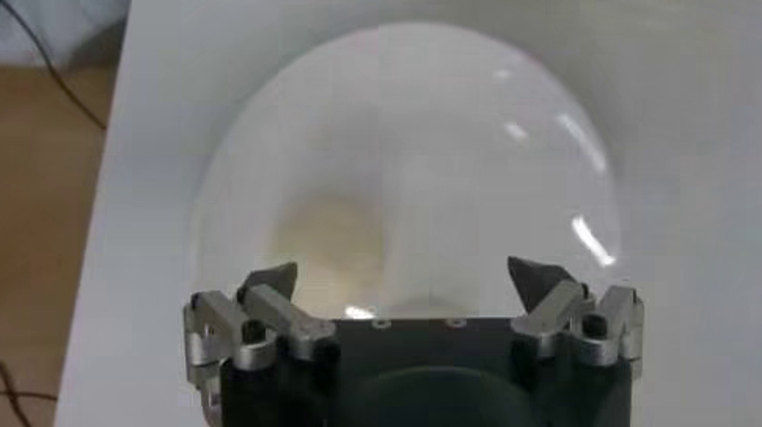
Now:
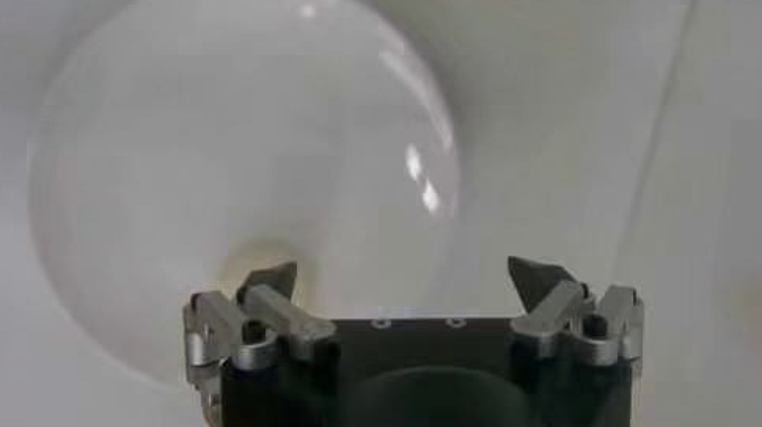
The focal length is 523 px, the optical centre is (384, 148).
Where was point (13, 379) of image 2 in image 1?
out of view
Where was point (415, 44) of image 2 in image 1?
[558, 78]
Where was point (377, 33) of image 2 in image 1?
[524, 73]
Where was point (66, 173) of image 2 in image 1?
[230, 247]
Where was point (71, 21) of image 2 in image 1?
[222, 94]
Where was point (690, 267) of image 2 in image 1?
out of view
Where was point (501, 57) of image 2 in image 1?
[650, 81]
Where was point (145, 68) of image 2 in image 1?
[296, 134]
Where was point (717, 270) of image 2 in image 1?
out of view
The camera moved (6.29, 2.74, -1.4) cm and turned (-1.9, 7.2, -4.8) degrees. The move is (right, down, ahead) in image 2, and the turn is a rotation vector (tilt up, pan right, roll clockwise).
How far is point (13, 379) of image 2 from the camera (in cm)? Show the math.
In image 1: out of view, so can't triangulate
Depth by eye ~ 36.4 cm
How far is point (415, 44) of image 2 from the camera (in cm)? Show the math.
In image 1: (558, 78)
Lens distortion: small
With the camera's turn undone = (558, 78) rotated by (1.9, -7.2, 4.8) degrees = (494, 75)
Parallax in x = 494 - 415 = 79 px
Pixels from centre = 494 - 384 = 110 px
Depth = (focal length * move right - pixels from centre * move ahead) / parallax = (523 * 6.29 - 110 * (-1.4)) / 79 = (3289.67 - (-154)) / 79 = 3443.67 / 79 = 43.6 cm
